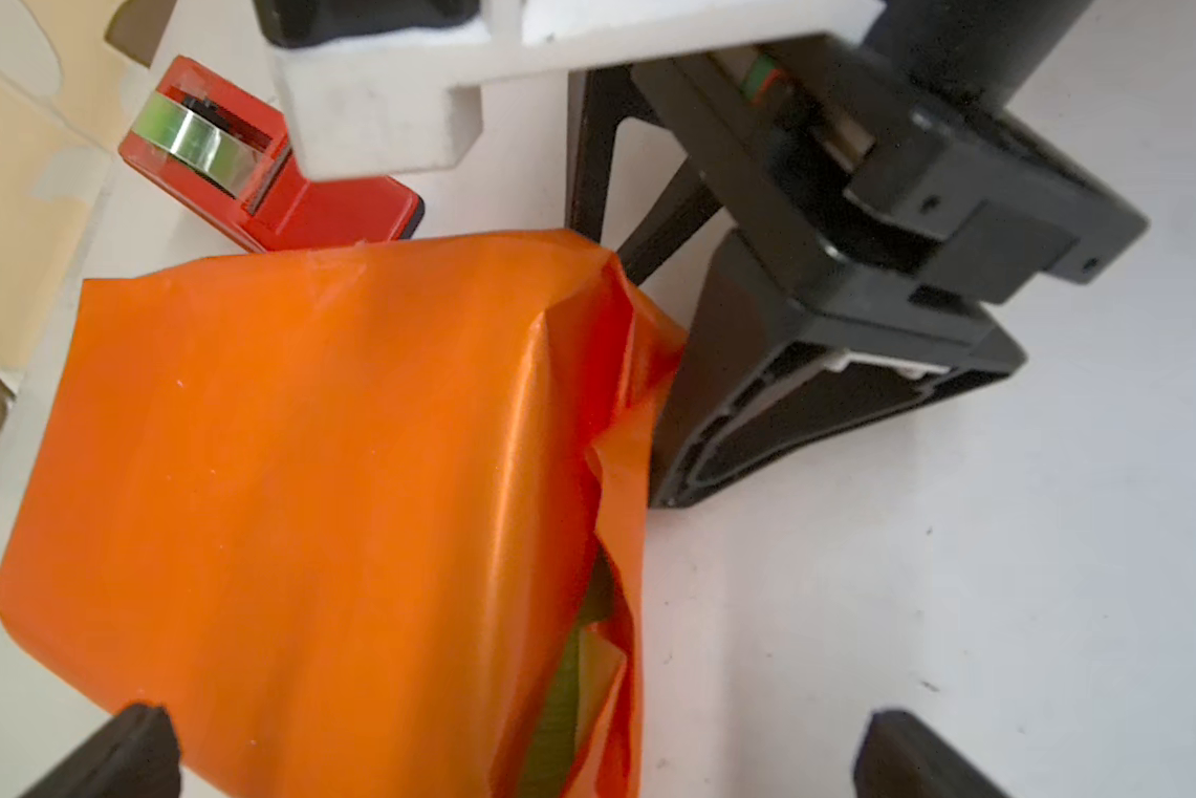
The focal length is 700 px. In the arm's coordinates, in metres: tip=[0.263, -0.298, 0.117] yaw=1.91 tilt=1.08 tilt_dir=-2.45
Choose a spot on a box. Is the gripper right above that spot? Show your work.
Box: at (565, 707)
Spot straight below the gripper: (749, 764)
Error right in the picture ≈ -0.025 m
Error up in the picture ≈ 0.011 m
Picture right, in the arm's axes = (cos(yaw), sin(yaw)) = (cos(1.91), sin(1.91)) = (-0.333, 0.943)
Picture up, in the arm's axes = (-sin(yaw), cos(yaw)) = (-0.943, -0.333)
Move = error right × picture right + error up × picture up = -0.025 × (-0.333, 0.943) + 0.011 × (-0.943, -0.333) = (-0.002, -0.027) m
Target = tip + move = (0.263, -0.298) + (-0.002, -0.027) = (0.261, -0.325) m
Distance to move = √((-0.002)² + (-0.027)²) = 0.027 m
Lined up (within 0.02 m)? 0.027 ≥ 0.02, so no
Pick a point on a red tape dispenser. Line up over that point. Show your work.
Red tape dispenser: at (266, 172)
Spot straight below the gripper: (749, 764)
Error right in the picture ≈ -0.128 m
Error up in the picture ≈ 0.186 m
Picture right, in the arm's axes = (cos(yaw), sin(yaw)) = (cos(1.91), sin(1.91)) = (-0.333, 0.943)
Picture up, in the arm's axes = (-sin(yaw), cos(yaw)) = (-0.943, -0.333)
Move = error right × picture right + error up × picture up = -0.128 × (-0.333, 0.943) + 0.186 × (-0.943, -0.333) = (-0.133, -0.183) m
Target = tip + move = (0.263, -0.298) + (-0.133, -0.183) = (0.130, -0.481) m
Distance to move = √((-0.133)² + (-0.183)²) = 0.226 m
Lined up before moving (within 0.02 m)? 0.226 ≥ 0.02, so no
